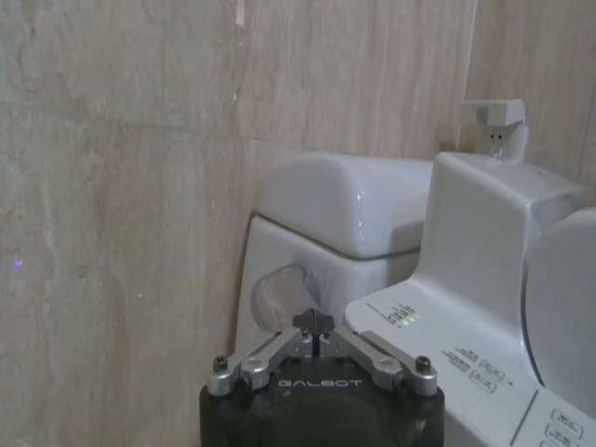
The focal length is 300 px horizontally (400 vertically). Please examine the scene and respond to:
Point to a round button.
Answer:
(282, 296)

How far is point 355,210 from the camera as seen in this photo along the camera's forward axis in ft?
0.91
